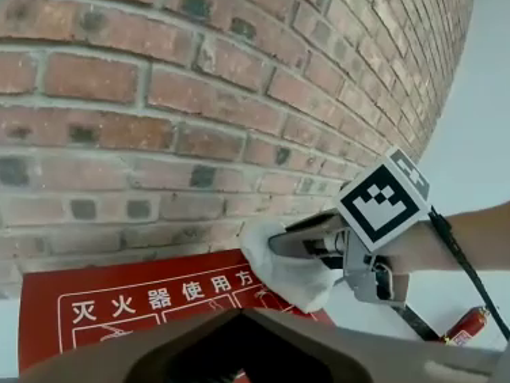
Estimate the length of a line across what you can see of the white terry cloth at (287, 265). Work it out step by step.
True size ≈ 15.2 cm
Edges: (243, 230), (327, 298)
Size in pixels = sqrt((327 - 243)^2 + (298 - 230)^2) = 108 px
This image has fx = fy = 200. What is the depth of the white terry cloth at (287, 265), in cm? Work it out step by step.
Distance from the camera = focal length * true size / size in pixels = 200 * 15.2 / 108 = 28.1 cm
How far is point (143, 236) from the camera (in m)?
0.34
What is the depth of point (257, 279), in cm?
27.6
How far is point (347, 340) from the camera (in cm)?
6.3
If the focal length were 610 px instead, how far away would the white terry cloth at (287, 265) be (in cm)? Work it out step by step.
Distance from the camera = focal length * true size / size in pixels = 610 * 15.2 / 108 = 85.9 cm
